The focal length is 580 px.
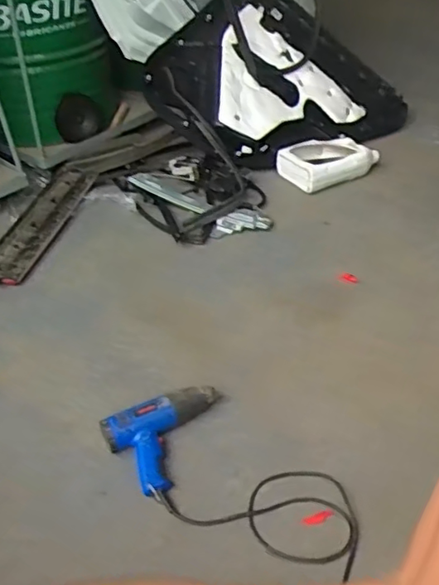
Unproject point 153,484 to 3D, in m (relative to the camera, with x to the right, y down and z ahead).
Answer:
(-0.122, 0.355, 1.059)

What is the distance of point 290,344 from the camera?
1381 mm

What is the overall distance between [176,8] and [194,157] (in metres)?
0.546

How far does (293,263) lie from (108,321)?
0.535 metres

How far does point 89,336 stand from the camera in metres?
1.416

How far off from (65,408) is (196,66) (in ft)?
4.427

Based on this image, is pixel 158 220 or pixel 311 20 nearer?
pixel 158 220

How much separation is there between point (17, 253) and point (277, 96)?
1071 mm

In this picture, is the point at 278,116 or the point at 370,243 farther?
the point at 278,116

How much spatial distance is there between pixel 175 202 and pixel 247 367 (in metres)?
0.771

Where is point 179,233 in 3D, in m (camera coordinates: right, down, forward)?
(-0.120, -0.175, 1.738)

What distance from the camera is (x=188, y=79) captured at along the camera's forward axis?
6.742ft

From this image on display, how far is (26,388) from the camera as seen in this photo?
4.254ft

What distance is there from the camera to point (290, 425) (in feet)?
3.879

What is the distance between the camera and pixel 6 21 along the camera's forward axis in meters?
1.971

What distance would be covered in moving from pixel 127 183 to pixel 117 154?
0.644 feet

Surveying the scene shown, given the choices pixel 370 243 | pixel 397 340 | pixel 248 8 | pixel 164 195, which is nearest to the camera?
pixel 397 340

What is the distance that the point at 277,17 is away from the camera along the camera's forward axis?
218.4 cm

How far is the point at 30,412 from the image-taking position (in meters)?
1.257

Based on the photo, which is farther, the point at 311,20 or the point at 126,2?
the point at 311,20

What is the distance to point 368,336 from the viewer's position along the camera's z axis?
4.505 feet

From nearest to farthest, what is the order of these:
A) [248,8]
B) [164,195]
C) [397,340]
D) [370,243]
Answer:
[397,340]
[370,243]
[164,195]
[248,8]

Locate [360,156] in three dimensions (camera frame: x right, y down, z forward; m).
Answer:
(0.462, -0.445, 1.954)
